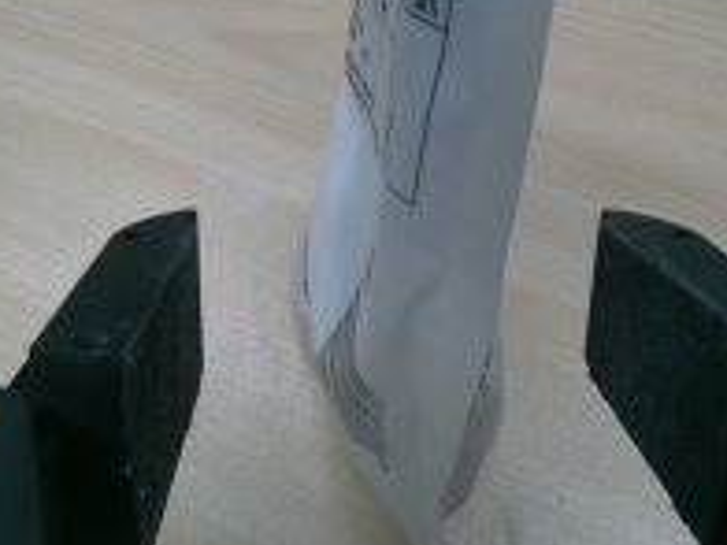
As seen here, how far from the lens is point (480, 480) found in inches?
6.47

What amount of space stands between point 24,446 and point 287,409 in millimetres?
111

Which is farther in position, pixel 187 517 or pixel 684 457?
pixel 187 517

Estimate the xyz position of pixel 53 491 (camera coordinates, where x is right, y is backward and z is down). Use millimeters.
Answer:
(-28, -73, 20)

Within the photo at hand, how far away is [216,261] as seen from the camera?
0.20 meters

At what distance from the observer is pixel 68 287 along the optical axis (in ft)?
0.63

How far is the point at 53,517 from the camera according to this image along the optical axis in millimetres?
74

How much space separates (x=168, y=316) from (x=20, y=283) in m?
0.12

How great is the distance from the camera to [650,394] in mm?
89

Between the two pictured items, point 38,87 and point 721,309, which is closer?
point 721,309

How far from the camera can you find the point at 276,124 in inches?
8.95

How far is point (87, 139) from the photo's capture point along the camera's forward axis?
0.22 metres

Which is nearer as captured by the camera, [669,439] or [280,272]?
[669,439]

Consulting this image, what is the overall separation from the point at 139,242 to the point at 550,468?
4.19 inches

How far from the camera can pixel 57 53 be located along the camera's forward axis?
246 mm

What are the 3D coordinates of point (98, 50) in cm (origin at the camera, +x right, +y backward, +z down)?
(-8.4, -24.7, -7.0)

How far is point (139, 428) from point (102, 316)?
0.036 ft
